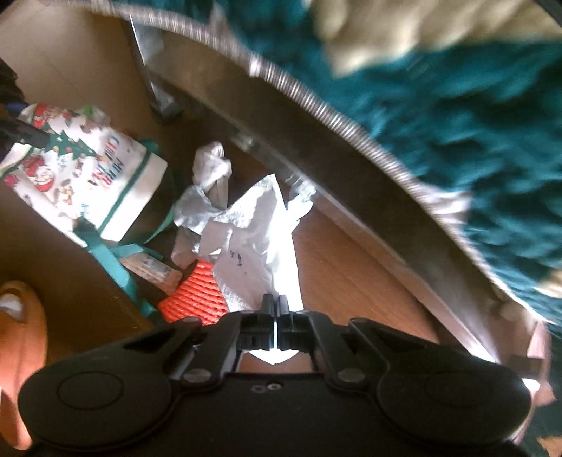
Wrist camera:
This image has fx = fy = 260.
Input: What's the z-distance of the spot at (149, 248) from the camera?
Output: ~303 mm.
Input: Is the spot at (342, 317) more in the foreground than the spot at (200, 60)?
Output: No.
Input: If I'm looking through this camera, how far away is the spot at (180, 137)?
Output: ~330 mm.
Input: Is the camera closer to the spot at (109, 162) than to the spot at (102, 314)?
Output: Yes.
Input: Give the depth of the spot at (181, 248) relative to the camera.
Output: ~302 mm.
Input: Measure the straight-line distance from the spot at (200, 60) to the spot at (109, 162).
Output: ~148 mm.
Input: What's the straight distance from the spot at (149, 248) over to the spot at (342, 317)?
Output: ~256 mm.
